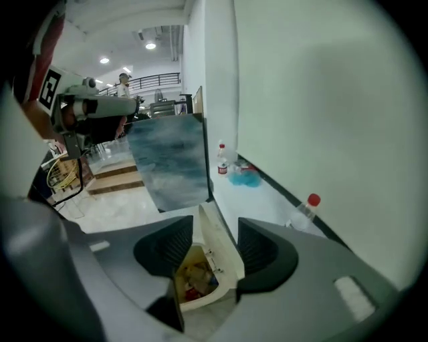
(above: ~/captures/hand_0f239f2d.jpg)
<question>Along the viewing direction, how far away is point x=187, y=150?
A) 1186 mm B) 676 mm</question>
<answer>B</answer>
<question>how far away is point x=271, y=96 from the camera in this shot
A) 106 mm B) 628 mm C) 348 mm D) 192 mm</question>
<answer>C</answer>
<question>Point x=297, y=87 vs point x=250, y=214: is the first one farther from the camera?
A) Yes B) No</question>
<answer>B</answer>
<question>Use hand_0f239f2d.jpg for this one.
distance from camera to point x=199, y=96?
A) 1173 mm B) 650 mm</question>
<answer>B</answer>
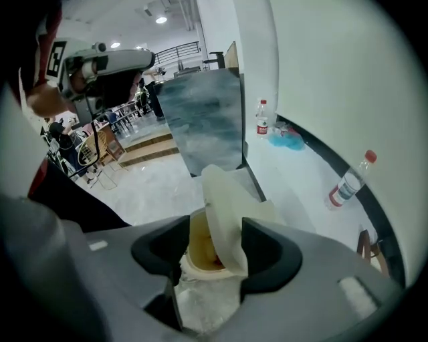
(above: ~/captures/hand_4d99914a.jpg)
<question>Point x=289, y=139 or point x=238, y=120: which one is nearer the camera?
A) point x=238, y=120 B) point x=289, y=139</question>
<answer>B</answer>
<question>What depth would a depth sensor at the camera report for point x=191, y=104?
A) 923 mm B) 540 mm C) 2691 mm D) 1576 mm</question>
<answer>B</answer>
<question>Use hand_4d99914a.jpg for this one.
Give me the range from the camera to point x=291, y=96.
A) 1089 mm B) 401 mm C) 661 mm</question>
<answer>B</answer>
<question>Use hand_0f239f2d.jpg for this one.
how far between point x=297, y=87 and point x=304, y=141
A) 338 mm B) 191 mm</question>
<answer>B</answer>
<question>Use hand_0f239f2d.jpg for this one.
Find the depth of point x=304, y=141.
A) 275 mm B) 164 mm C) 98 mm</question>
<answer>A</answer>
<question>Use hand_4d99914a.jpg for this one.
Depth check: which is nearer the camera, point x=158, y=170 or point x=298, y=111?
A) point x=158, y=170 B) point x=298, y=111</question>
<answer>B</answer>
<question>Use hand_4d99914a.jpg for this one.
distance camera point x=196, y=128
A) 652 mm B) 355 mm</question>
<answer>A</answer>
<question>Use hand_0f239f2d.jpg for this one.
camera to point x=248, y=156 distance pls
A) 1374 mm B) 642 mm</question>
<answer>B</answer>
